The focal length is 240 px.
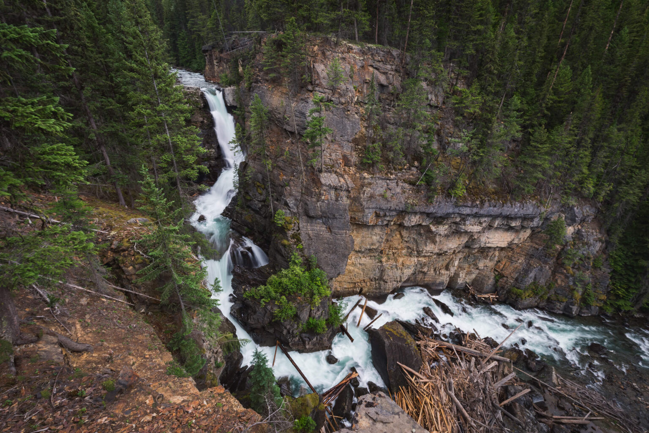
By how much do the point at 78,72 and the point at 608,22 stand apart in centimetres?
5178

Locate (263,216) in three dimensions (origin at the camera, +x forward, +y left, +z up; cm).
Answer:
(2142, 539, 2)

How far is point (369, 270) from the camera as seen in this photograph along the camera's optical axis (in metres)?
22.4

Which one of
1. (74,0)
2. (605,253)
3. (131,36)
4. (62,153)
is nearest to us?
(62,153)

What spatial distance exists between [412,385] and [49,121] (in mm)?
20815

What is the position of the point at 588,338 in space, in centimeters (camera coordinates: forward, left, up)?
(2188, -2395, -1103)

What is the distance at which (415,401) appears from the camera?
15297 millimetres

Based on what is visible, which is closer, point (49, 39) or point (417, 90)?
point (49, 39)

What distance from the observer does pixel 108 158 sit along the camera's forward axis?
15.3m

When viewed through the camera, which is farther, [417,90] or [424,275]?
[424,275]

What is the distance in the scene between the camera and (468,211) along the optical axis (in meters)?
21.3

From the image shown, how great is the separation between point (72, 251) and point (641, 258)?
43.1 meters

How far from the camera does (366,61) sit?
2238 cm

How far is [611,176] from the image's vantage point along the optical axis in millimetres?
25438

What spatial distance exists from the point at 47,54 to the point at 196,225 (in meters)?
14.1

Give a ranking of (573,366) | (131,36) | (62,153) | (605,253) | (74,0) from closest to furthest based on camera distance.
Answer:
(62,153)
(131,36)
(74,0)
(573,366)
(605,253)

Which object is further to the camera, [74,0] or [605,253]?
[605,253]

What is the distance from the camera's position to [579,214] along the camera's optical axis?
24.9 meters

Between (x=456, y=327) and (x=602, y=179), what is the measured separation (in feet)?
75.0

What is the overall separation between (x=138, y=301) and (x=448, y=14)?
116 feet

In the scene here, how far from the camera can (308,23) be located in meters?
21.7

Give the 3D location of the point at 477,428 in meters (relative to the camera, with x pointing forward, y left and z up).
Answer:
(13.85, -8.78, -12.16)

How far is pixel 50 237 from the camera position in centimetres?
662
